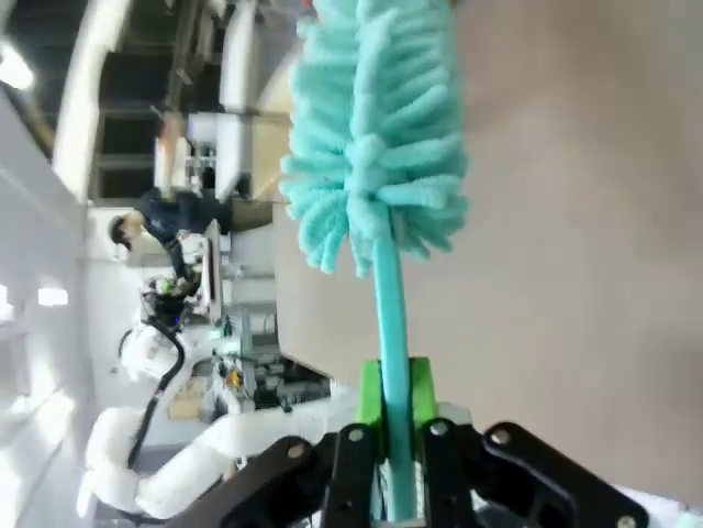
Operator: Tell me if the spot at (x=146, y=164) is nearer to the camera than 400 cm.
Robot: Nope.
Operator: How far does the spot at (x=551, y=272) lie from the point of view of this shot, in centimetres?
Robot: About 36.7 cm.
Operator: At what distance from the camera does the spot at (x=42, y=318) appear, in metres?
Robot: About 3.591 m.
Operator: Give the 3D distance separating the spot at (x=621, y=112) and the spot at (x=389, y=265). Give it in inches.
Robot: About 12.0 in.
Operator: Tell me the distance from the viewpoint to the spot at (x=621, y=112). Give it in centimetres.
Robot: About 27.7 cm.
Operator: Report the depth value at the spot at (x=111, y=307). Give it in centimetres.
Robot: About 565.5 cm.
